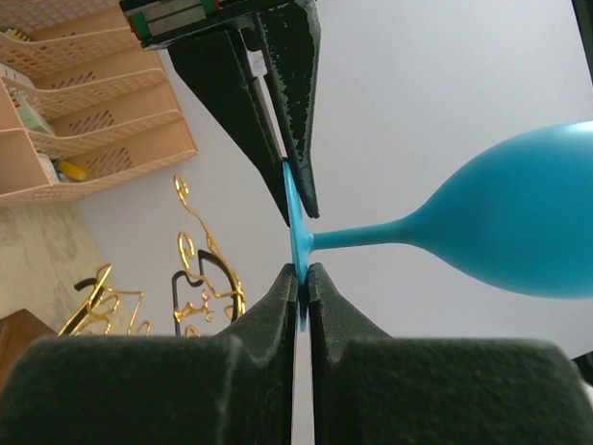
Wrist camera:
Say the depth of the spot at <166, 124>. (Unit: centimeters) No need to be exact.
Roughly 80 cm

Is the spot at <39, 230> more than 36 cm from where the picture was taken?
Yes

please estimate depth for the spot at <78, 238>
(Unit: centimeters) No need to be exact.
Roughly 75 cm

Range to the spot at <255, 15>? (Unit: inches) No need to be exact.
Roughly 5 in

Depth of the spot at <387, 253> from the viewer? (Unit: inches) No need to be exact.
Roughly 35 in

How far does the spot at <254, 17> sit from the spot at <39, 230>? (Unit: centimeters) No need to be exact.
Roughly 66 cm

